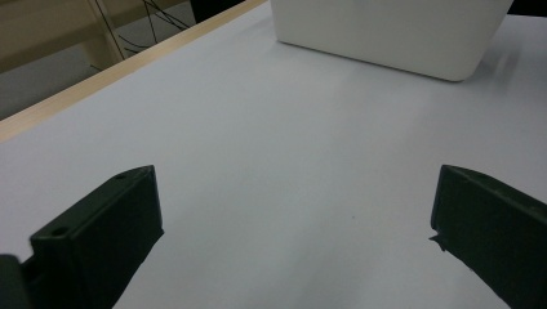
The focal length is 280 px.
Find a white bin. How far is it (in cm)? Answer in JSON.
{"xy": [425, 36], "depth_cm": 29.9}
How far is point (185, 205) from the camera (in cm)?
22.6
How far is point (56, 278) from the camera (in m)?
0.056
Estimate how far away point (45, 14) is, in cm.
126.7
